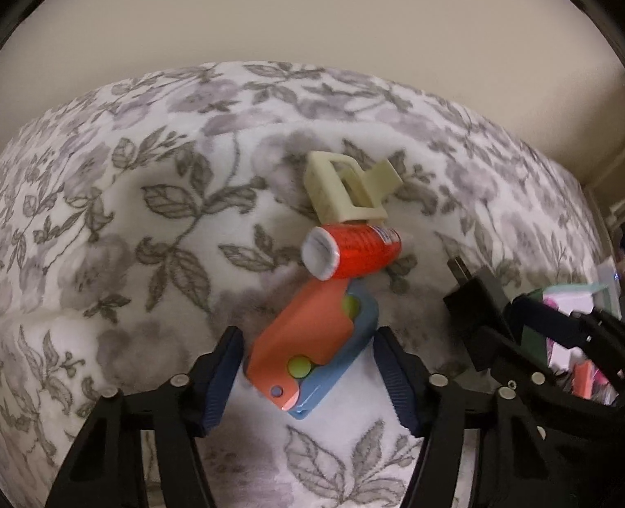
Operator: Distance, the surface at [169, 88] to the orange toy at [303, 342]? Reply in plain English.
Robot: As the crow flies, the surface at [169, 88] to the orange toy at [303, 342] is 29.4 centimeters.
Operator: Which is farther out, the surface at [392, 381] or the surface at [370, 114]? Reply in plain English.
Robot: Of the surface at [392, 381] and the surface at [370, 114], the more distant from the viewpoint is the surface at [370, 114].
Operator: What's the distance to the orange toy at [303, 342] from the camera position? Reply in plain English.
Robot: In this image, the depth of the orange toy at [303, 342] is roughly 10.4 centimeters.
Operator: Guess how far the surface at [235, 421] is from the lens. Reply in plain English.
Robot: Relative to the camera, the surface at [235, 421] sits at a depth of 10.1 centimeters.
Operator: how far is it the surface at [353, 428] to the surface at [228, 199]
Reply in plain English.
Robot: The actual distance between the surface at [353, 428] and the surface at [228, 199] is close to 15.3 centimeters.
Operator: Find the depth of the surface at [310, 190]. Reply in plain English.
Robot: The surface at [310, 190] is at a depth of 15.0 centimeters.
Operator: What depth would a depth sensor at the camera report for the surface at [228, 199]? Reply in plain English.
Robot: In this image, the depth of the surface at [228, 199] is roughly 15.2 centimeters.
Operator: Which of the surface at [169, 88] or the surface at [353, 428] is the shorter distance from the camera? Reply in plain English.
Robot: Out of the surface at [169, 88] and the surface at [353, 428], closest to the camera is the surface at [353, 428].
